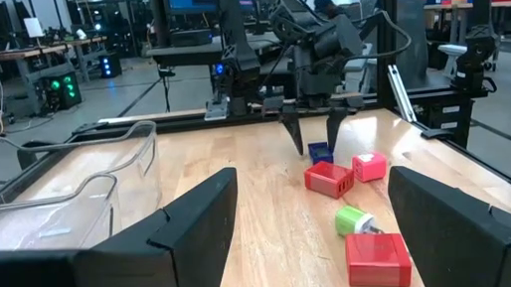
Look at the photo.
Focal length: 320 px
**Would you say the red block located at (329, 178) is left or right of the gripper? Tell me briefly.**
Right!

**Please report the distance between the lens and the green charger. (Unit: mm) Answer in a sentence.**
It's 345 mm away.

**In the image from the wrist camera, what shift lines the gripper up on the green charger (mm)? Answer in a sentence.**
I'd say 66 mm to the right and 162 mm down.

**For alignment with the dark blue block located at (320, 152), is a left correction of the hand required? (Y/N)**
N

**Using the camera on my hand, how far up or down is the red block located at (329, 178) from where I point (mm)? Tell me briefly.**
Should be 167 mm down.

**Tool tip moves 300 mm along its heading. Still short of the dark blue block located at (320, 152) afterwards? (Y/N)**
Y

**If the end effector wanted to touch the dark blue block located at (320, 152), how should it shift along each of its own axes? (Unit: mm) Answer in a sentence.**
Using the gripper's own axes, the move from the fingertips to the dark blue block located at (320, 152) is 54 mm to the right, 181 mm down and 402 mm forward.

